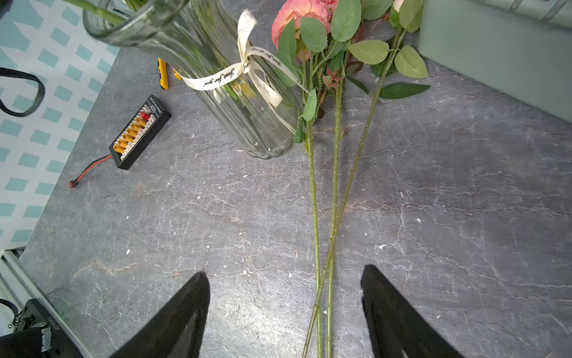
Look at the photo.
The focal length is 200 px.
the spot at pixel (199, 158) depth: 355mm
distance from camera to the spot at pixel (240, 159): 323mm
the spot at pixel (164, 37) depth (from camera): 129mm
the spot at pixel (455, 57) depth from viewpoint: 223mm
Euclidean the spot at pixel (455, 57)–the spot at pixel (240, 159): 296mm
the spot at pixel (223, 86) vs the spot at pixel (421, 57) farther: The spot at pixel (421, 57)
